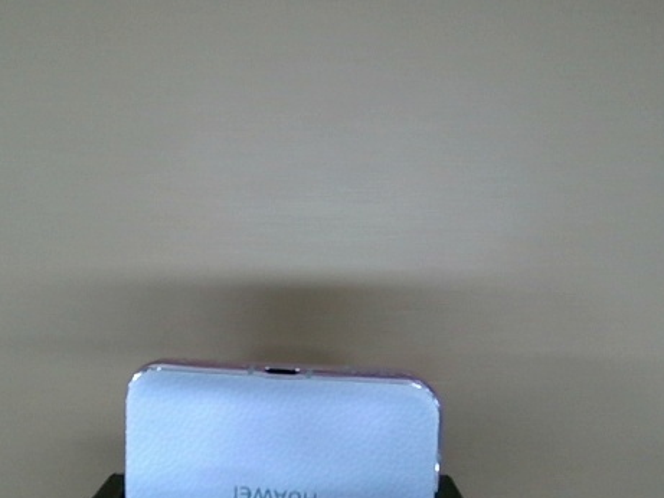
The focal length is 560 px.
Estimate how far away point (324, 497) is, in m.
0.13
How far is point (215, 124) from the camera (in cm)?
21.5
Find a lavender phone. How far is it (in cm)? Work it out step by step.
Pixel: (280, 484)
Edges: (126, 491), (434, 491)
Span in the image = 434 - 126 = 308 px
Real span: about 7.4 cm
Depth = focal length * real span / span in the image = 560 * 7.4 / 308 = 13.5 cm
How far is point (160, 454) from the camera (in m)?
0.13
